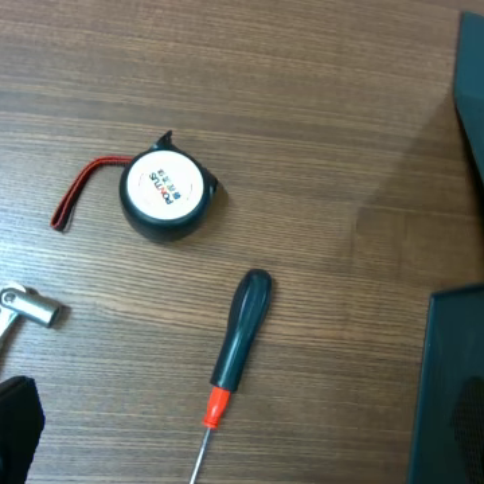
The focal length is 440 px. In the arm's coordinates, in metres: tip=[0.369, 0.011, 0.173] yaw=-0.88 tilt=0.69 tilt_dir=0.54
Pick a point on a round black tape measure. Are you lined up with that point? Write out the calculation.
Round black tape measure: pixel (167, 187)
Going straight down, the gripper lands at: (213, 362)
Gap right in the picture ~ -0.031 m
Gap up in the picture ~ 0.101 m
Picture right, in the arm's axes = (cos(yaw), sin(yaw)) = (cos(-0.88), sin(-0.88)) = (0.637, -0.771)
Picture up, in the arm's axes = (-sin(yaw), cos(yaw)) = (0.771, 0.637)
Move = gap right * picture right + gap up * picture up = -0.031 * (0.637, -0.771) + 0.101 * (0.771, 0.637) = (0.058, 0.088) m
Target = tip + move = (0.369, 0.011) + (0.058, 0.088) = (0.427, 0.099) m
Length of the move = sqrt(0.058**2 + 0.088**2) = 0.105 m
Lined up (within 0.02 m)? 0.105 >= 0.02, so no
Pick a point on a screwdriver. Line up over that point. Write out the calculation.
Screwdriver: pixel (252, 300)
Going straight down, the gripper lands at: (213, 362)
Gap right in the picture ~ 0.023 m
Gap up in the picture ~ 0.037 m
Picture right, in the arm's axes = (cos(yaw), sin(yaw)) = (cos(-0.88), sin(-0.88)) = (0.637, -0.771)
Picture up, in the arm's axes = (-sin(yaw), cos(yaw)) = (0.771, 0.637)
Move = gap right * picture right + gap up * picture up = 0.023 * (0.637, -0.771) + 0.037 * (0.771, 0.637) = (0.043, 0.006) m
Target = tip + move = (0.369, 0.011) + (0.043, 0.006) = (0.412, 0.017) m
Length of the move = sqrt(0.043**2 + 0.006**2) = 0.043 m
Lined up to begin with (within 0.02 m)? 0.043 >= 0.02, so no
